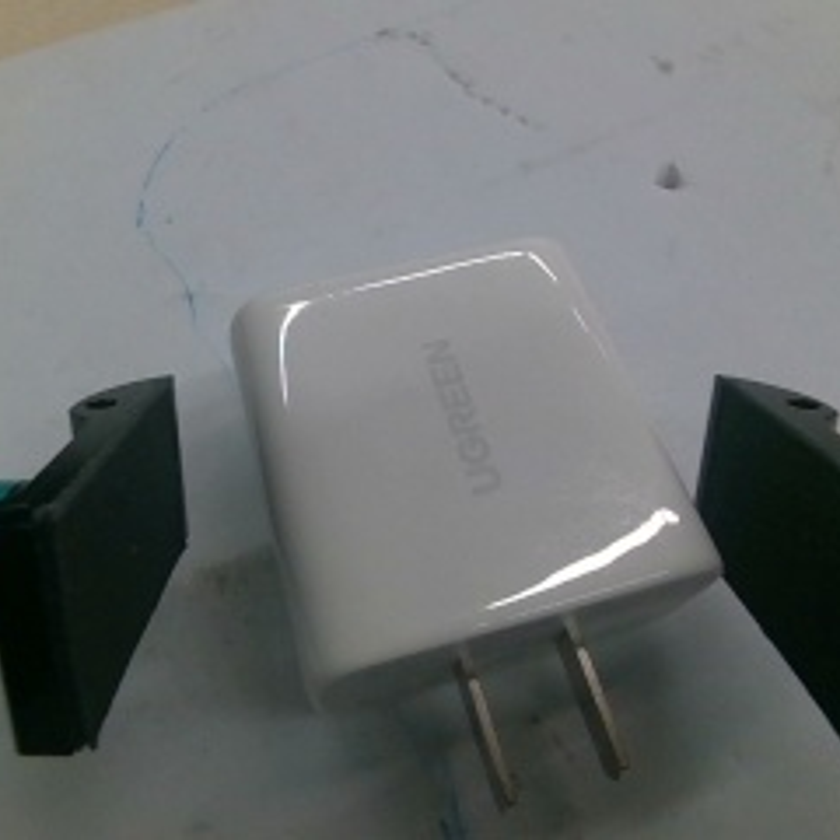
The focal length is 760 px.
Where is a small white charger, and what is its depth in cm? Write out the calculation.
Position in the image: (467, 463)
Opposite edges: (286, 571), (680, 485)
Size in pixels = √((680 − 286)² + (571 − 485)²) = 403 px
Real size ≈ 4.6 cm
Depth = focal length × real size / size in pixels = 760 × 4.6 / 403 = 8.7 cm
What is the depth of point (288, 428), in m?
0.093
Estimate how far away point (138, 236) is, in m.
0.137
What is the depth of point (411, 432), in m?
0.092
